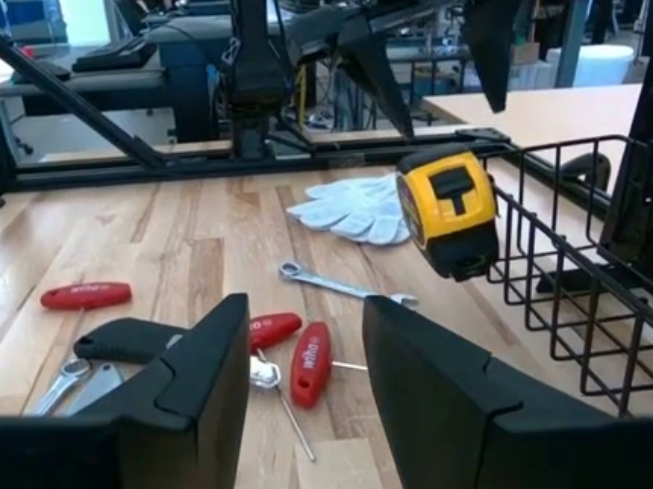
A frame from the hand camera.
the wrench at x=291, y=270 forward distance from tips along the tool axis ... 32.1 centimeters.
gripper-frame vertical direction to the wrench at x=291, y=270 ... Down.
